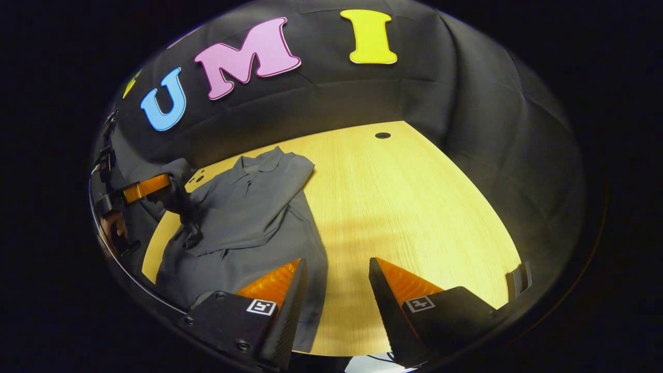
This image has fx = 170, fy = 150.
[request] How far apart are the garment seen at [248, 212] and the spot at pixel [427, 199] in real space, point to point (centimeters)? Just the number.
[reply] 38.2
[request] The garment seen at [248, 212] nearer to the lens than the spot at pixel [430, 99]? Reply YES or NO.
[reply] YES.
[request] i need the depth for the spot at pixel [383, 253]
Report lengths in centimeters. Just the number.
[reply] 23.0
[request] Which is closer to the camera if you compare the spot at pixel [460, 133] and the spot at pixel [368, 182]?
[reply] spot at pixel [368, 182]
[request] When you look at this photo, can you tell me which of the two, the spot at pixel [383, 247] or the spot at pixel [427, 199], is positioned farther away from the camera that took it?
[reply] spot at pixel [427, 199]
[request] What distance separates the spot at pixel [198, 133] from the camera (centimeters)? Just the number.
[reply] 50.3
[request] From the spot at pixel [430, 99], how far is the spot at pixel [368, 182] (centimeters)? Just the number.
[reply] 49.0
